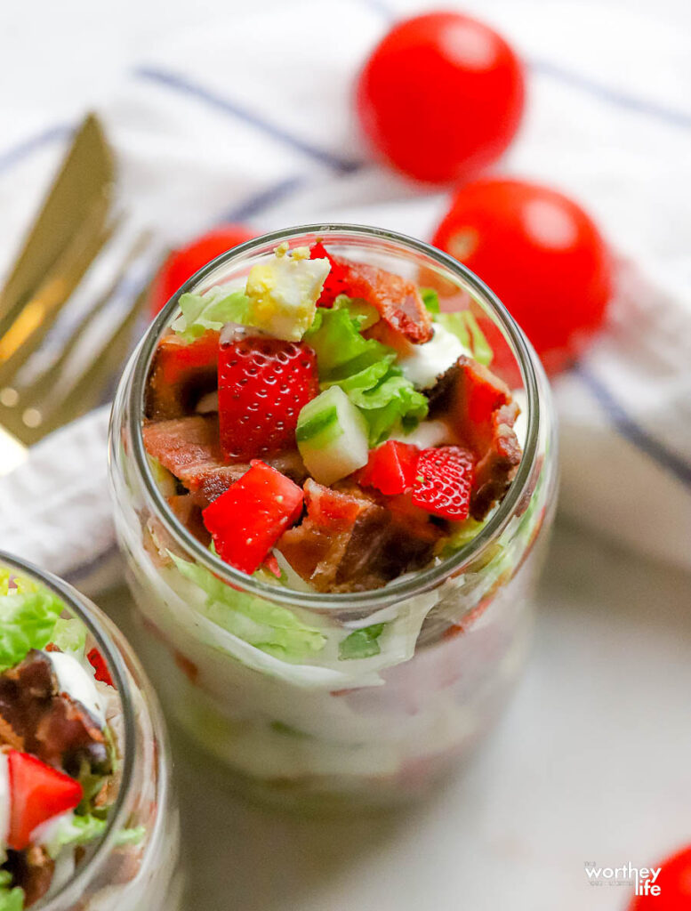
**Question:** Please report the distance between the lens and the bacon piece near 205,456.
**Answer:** About 27.5 cm.

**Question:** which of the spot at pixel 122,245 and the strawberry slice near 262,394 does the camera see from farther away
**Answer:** The spot at pixel 122,245 is the farther one.

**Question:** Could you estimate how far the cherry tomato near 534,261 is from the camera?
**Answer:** That's 34.6 cm.

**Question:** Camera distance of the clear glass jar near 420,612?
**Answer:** 26.5 cm, roughly.

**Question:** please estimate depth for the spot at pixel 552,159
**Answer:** About 37.6 cm.

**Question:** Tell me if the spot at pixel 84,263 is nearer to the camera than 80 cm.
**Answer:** yes

